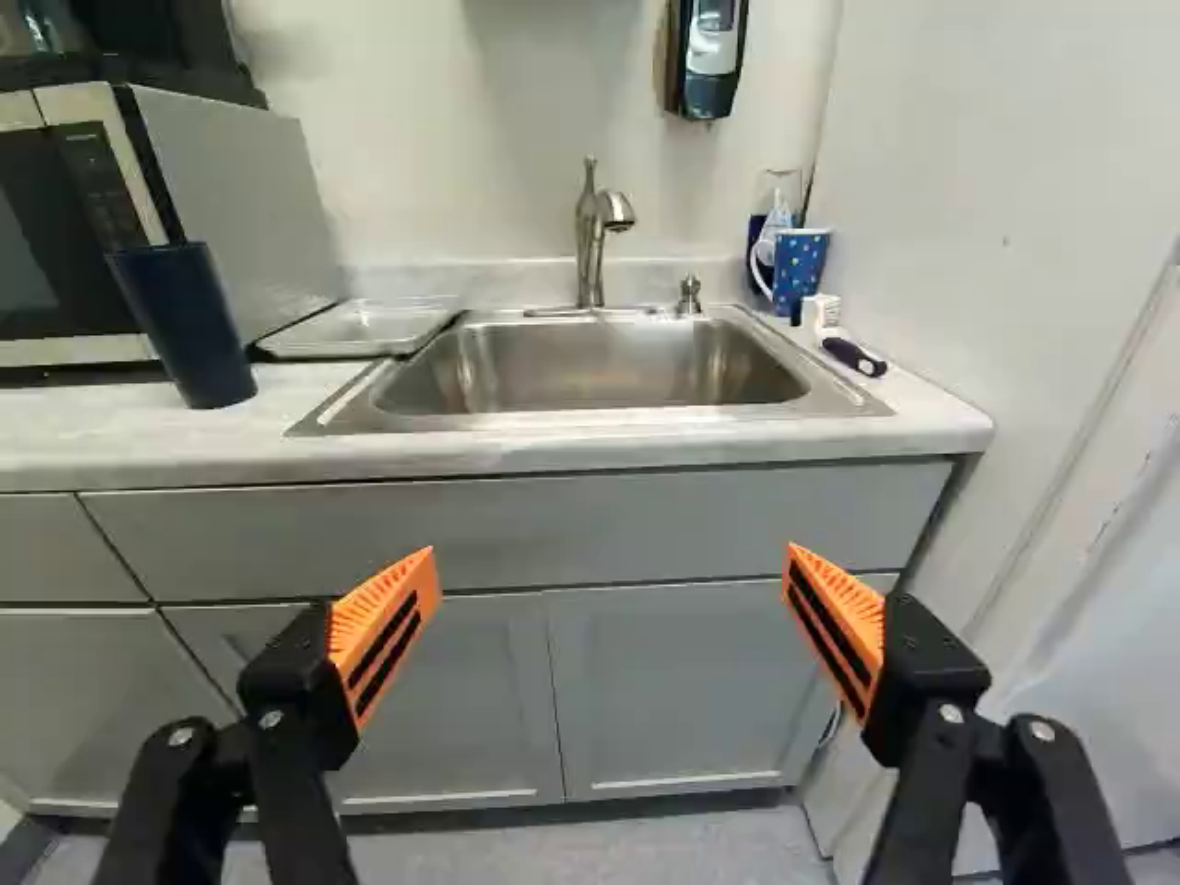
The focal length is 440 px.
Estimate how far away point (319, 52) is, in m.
0.69
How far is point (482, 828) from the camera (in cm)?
75.5
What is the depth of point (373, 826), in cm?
75.5
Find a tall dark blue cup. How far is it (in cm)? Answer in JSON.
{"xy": [174, 294], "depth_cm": 41.1}
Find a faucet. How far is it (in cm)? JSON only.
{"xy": [613, 203], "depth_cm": 57.5}
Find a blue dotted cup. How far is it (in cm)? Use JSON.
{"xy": [801, 253], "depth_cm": 71.1}
